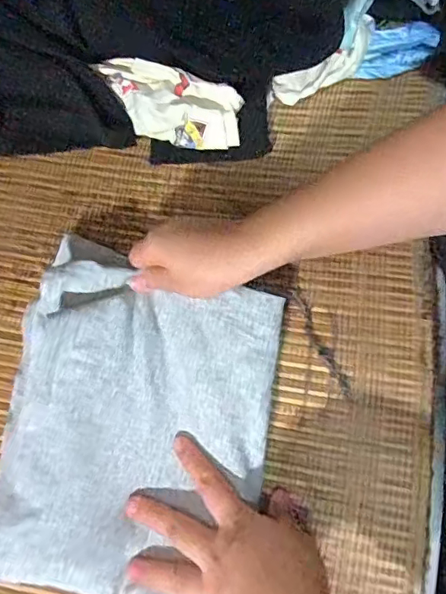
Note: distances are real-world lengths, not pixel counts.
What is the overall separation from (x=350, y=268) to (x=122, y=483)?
0.236 metres

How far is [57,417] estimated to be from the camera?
0.427 metres

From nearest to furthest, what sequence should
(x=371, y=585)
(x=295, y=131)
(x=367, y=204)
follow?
(x=367, y=204) < (x=371, y=585) < (x=295, y=131)

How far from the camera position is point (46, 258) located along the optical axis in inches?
19.30

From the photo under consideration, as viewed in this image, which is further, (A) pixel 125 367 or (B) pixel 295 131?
(B) pixel 295 131

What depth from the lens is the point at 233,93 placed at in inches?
17.85

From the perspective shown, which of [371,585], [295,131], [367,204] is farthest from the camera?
[295,131]

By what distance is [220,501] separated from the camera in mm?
404

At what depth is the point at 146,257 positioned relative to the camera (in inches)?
16.60

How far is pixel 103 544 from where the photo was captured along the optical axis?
0.427 meters

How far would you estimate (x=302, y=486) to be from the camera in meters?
0.438

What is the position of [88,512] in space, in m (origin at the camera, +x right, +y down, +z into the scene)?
(-0.094, 0.143, 0.427)

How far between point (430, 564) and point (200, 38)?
43.2cm

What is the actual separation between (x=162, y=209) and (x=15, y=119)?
17.2cm

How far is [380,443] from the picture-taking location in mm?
432

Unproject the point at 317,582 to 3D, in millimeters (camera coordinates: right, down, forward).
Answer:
(53, 152, 348)

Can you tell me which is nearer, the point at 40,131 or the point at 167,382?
the point at 167,382

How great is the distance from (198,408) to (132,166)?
0.226 m

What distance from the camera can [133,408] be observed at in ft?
1.432

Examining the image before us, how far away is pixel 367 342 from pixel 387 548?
0.135 meters

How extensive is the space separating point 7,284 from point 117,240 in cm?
10.1

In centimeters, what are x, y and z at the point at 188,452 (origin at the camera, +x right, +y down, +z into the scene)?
(-2.5, 10.6, 43.3)

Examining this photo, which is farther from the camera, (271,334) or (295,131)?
(295,131)
